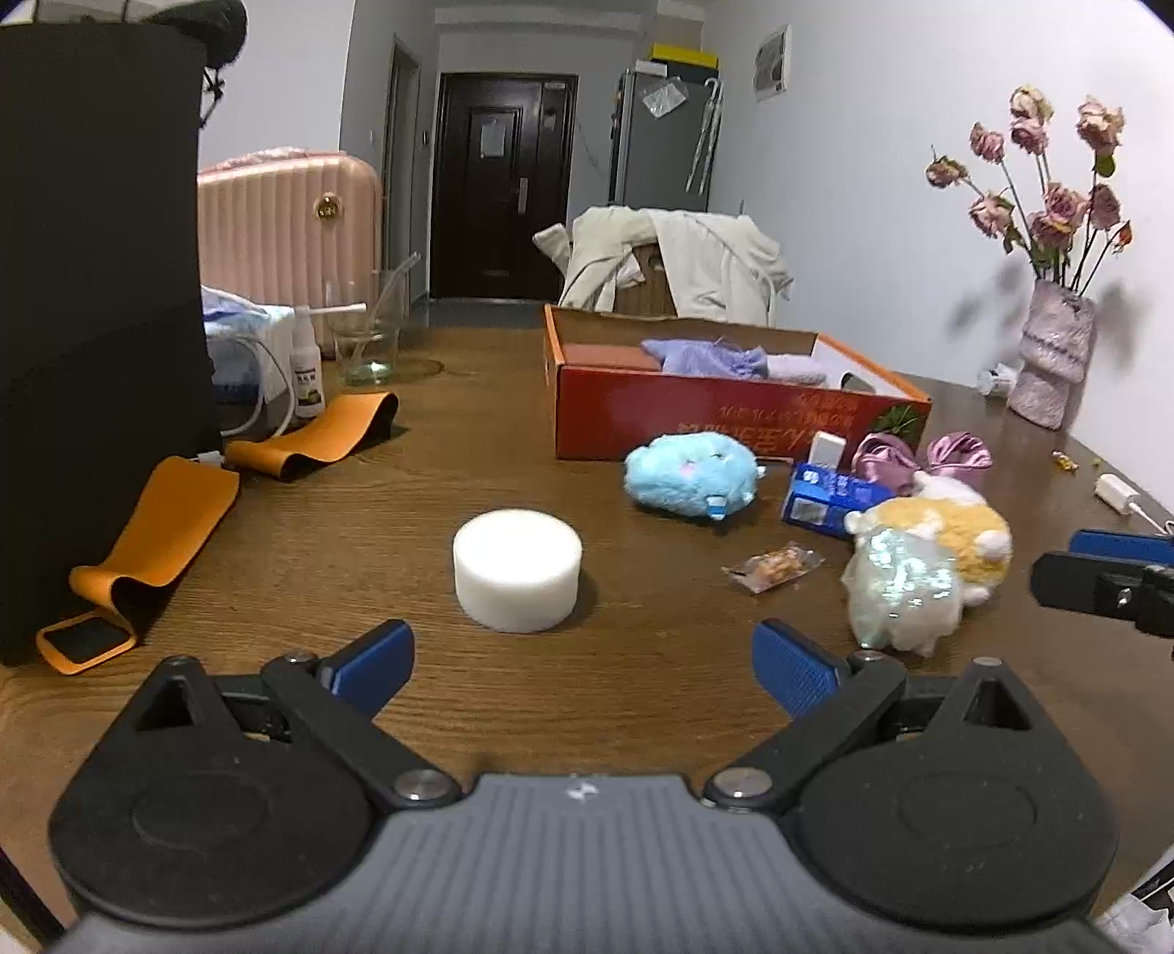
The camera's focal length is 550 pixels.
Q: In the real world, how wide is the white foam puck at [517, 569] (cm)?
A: About 5.7 centimeters.
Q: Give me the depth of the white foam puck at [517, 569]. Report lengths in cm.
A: About 23.4 centimeters.
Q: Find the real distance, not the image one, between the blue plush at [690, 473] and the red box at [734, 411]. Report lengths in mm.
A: About 91 millimeters.
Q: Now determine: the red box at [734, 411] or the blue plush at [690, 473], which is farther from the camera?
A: The red box.
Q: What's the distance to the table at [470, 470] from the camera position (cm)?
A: About 37.2 centimeters.
